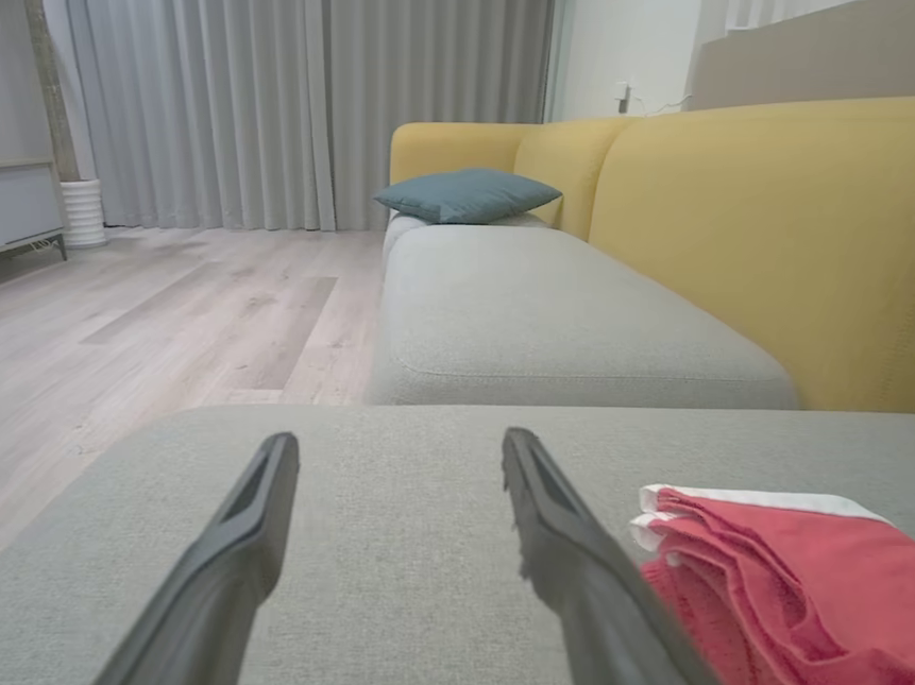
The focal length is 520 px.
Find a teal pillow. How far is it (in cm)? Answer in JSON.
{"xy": [467, 195], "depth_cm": 166.3}
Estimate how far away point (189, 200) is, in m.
3.647
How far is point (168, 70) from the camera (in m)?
3.299
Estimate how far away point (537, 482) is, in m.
0.090
